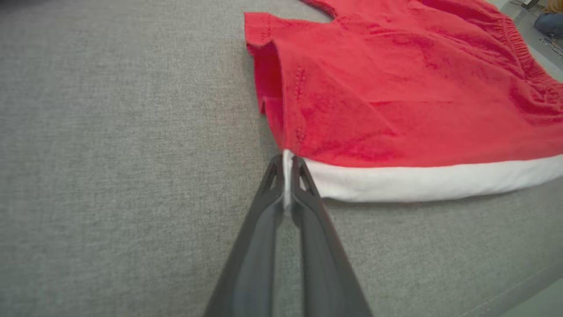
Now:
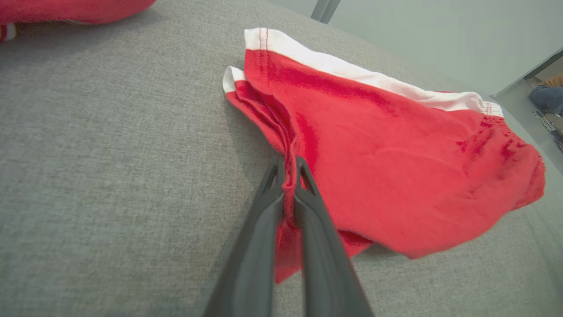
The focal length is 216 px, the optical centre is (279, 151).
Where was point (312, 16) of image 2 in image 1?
out of view
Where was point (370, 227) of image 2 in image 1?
[322, 70]
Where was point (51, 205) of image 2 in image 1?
[61, 79]
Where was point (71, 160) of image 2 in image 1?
[72, 54]
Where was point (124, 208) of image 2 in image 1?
[116, 76]
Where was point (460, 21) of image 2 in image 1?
out of view
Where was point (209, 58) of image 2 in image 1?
out of view
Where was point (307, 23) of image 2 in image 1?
out of view
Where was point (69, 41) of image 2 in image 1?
out of view
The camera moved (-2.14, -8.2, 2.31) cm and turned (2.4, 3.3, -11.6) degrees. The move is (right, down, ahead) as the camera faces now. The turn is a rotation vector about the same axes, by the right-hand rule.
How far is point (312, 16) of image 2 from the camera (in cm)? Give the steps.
Match in image 1: out of view, so can't triangulate
Depth by eye ≈ 57.9 cm
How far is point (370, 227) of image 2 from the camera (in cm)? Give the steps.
Match in image 1: (322, 70)
Lens distortion: small
Corrected for the turn = (322, 70) rotated by (-2.4, -3.3, 11.6) degrees = (323, 90)
Disparity in y = 90 - 227 = -137 px
Pixels from centre = 90 - 151 = -61 px
Depth = (focal length · move down - pixels from centre · move ahead) / disparity = (216 · (-8.2) - (-61) · 2.31) / (-137) = (-1771.2 - (-140.91)) / (-137) = -1630.29 / (-137) = 11.9 cm
